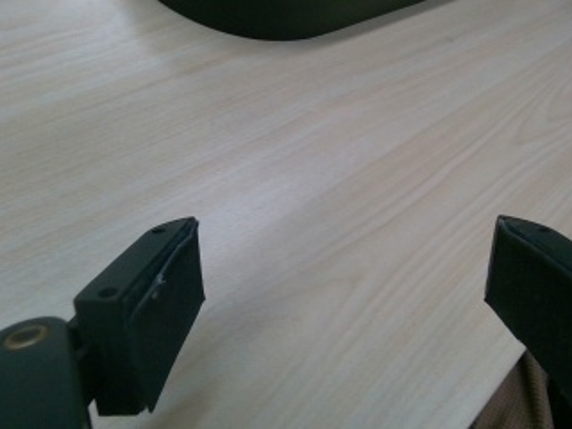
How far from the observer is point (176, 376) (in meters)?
0.13

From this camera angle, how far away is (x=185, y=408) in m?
0.12

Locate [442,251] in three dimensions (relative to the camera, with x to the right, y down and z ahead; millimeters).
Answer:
(72, 17, 175)

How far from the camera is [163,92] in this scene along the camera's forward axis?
0.17 meters

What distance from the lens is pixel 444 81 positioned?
0.23m

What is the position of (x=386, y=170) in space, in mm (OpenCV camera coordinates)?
(49, -21, 187)

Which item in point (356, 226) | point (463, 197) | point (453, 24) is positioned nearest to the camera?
point (356, 226)

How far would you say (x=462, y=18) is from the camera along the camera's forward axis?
261 millimetres

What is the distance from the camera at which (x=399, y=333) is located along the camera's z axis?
153 mm

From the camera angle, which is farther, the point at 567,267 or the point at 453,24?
the point at 453,24

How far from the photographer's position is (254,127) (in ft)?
0.58

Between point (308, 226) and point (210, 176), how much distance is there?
0.05m

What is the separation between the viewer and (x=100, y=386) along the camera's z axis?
0.07 meters

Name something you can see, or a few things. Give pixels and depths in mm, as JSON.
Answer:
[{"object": "tray", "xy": [286, 20], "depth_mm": 196}]

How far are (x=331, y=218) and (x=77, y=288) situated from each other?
0.10 m

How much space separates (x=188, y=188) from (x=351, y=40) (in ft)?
0.44

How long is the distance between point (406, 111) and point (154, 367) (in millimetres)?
183

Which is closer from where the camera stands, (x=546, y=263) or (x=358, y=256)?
(x=546, y=263)
